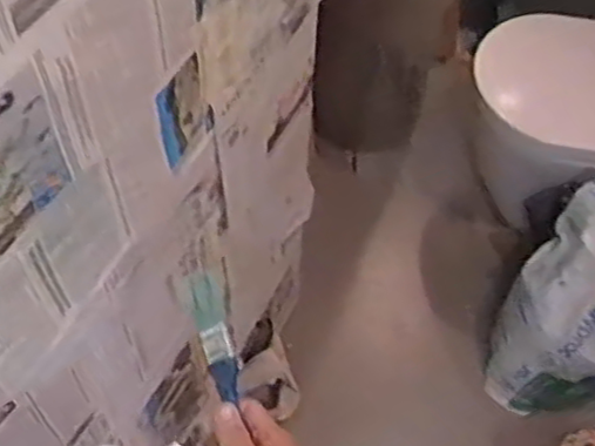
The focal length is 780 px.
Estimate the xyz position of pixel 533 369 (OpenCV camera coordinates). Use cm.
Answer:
(48.3, 29.9, 159.0)

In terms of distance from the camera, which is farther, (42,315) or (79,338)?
(79,338)

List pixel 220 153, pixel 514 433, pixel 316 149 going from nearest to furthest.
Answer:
pixel 220 153 → pixel 514 433 → pixel 316 149

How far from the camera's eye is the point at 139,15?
26.28 inches

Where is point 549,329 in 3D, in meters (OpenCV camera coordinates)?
(0.484, 0.204, 1.488)

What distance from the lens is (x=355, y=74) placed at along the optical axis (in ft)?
6.088

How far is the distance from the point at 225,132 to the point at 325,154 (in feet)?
3.620

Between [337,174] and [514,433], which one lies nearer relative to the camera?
[514,433]

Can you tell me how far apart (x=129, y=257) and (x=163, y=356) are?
0.280 meters

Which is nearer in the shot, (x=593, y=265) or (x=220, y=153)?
(x=220, y=153)

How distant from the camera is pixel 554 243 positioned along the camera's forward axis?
1492 millimetres

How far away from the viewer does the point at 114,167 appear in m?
0.739

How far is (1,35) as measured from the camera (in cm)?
52.4

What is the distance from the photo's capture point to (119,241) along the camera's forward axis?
2.636 ft

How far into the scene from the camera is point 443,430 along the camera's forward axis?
1651mm

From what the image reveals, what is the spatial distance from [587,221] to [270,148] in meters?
0.615

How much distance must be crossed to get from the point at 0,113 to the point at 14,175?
6.5 cm

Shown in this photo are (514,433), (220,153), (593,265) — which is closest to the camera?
(220,153)

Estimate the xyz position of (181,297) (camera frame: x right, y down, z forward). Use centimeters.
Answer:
(-15.4, 9.9, 104.0)

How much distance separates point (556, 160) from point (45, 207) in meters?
1.254

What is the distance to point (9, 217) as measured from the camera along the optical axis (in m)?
0.622

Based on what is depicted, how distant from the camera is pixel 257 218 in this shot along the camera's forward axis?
120.7 cm

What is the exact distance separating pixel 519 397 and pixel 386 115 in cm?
73.6
